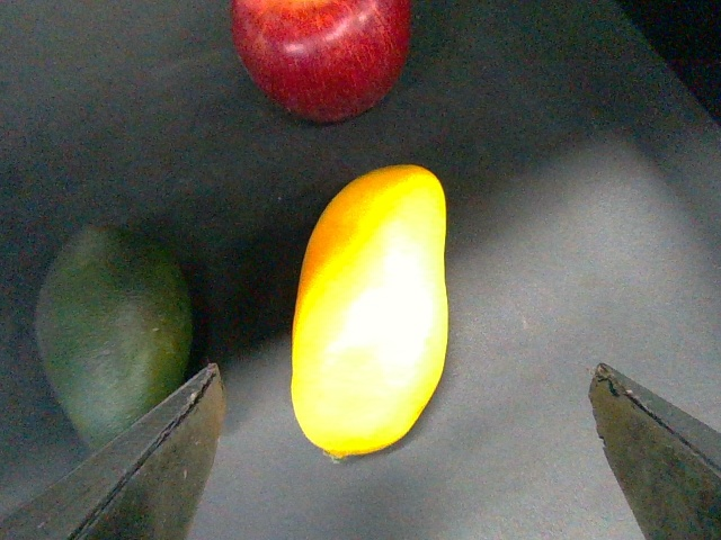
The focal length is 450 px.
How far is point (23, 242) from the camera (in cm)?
23.7
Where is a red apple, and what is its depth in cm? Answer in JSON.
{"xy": [322, 50], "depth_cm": 17.3}
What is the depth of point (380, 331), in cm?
15.5
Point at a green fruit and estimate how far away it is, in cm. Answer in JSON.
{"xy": [113, 332], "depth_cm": 16.5}
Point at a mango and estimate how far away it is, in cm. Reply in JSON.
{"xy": [371, 314], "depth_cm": 15.6}
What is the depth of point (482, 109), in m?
0.23
